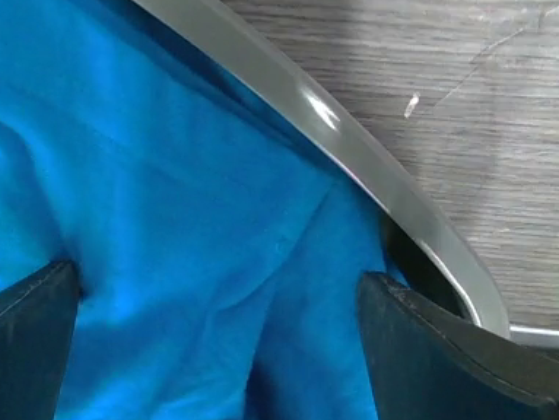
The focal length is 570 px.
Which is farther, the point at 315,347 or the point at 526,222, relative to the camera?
the point at 526,222

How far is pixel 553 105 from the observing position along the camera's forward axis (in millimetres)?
185

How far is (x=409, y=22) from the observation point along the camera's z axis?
0.170 m

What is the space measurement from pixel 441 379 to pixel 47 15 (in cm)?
9.7

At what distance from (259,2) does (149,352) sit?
0.340 feet

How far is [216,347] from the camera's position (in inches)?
5.64

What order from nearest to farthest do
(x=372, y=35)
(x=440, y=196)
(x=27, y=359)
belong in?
(x=27, y=359) → (x=372, y=35) → (x=440, y=196)

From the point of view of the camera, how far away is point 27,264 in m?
0.129

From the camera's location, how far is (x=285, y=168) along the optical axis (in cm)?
13.0

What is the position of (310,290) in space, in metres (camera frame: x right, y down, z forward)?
(0.007, 0.020, 0.144)

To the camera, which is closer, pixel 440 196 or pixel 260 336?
pixel 260 336

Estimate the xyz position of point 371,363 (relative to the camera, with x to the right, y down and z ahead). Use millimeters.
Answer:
(22, 37, 140)

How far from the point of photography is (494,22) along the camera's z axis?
17.0 cm

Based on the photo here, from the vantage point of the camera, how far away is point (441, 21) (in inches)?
6.69

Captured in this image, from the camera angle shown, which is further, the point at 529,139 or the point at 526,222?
the point at 526,222

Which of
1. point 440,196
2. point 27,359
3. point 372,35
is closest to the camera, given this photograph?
point 27,359

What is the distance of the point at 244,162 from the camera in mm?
127

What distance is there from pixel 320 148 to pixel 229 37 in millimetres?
33

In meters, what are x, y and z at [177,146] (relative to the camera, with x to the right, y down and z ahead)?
(-0.022, -0.014, 0.122)

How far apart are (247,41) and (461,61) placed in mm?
91

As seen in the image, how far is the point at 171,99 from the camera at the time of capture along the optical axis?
0.388 ft

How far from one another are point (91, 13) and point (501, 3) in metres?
0.116
